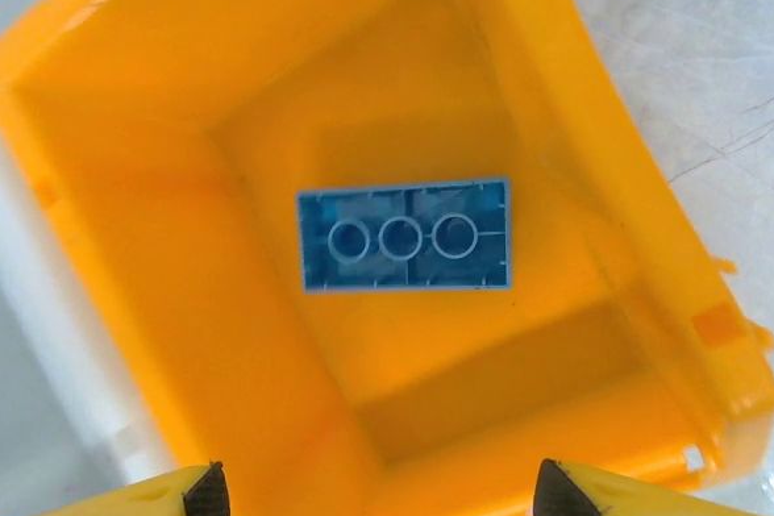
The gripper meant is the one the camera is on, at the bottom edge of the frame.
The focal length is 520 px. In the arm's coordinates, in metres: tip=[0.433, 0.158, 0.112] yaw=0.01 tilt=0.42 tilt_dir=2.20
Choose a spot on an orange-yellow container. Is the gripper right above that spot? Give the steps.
Orange-yellow container: at (382, 425)
Going straight down, the gripper lands at: (444, 367)
Offset right in the picture ≈ -0.023 m
Offset up in the picture ≈ -0.023 m
Picture right, in the arm's axes = (cos(yaw), sin(yaw)) = (cos(0.01), sin(0.01)) = (1.000, 0.010)
Picture up, in the arm's axes = (-sin(yaw), cos(yaw)) = (-0.010, 1.000)
Move = offset right × picture right + offset up × picture up = -0.023 × (1.000, 0.010) + (-0.023) × (-0.010, 1.000) = (-0.023, -0.023) m
Goal = tip + move = (0.433, 0.158) + (-0.023, -0.023) = (0.410, 0.135) m
Distance to move = √((-0.023)² + (-0.023)²) = 0.033 m
Lined up (within 0.02 m)? 0.033 ≥ 0.02, so no
